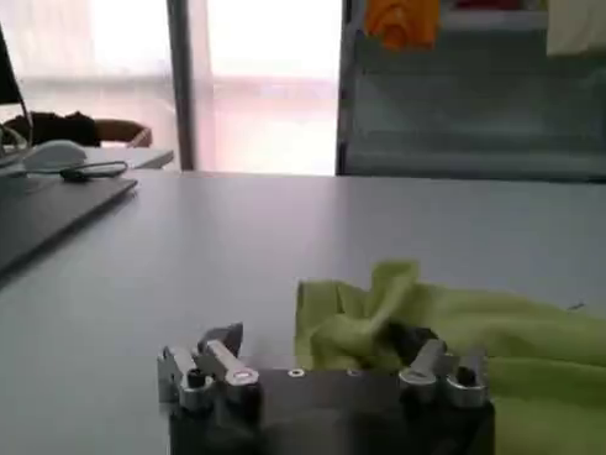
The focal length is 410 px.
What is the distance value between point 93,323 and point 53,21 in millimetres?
1987

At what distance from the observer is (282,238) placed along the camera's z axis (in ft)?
1.31

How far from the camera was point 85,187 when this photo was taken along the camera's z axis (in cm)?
51.6

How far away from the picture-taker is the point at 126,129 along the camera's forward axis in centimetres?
168.5

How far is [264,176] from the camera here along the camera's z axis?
64.0cm

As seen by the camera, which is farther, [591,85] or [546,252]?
[591,85]

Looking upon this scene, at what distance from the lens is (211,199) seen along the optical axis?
1.710 feet

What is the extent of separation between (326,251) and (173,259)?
0.14m

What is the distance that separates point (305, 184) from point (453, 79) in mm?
1073

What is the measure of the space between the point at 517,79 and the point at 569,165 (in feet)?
1.41

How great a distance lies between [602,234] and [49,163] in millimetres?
799

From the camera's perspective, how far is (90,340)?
239mm

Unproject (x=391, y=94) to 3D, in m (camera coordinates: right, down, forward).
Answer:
(0.314, -0.470, 1.455)

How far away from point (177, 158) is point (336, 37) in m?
0.87

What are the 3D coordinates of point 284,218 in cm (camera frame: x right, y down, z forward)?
(-2.1, -1.0, 45.6)

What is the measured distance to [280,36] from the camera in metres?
1.63

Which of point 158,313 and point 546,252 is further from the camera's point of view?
point 546,252

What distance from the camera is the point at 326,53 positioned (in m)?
1.62

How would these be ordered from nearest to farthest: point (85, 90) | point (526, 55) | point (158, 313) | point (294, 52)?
point (158, 313) < point (526, 55) < point (294, 52) < point (85, 90)

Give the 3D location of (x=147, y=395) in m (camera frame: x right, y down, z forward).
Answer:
(-0.078, 0.083, 0.199)

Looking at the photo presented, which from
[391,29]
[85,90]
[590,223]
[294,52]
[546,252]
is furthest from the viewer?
[85,90]

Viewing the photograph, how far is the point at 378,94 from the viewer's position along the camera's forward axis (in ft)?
4.79

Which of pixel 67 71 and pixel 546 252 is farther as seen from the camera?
pixel 67 71
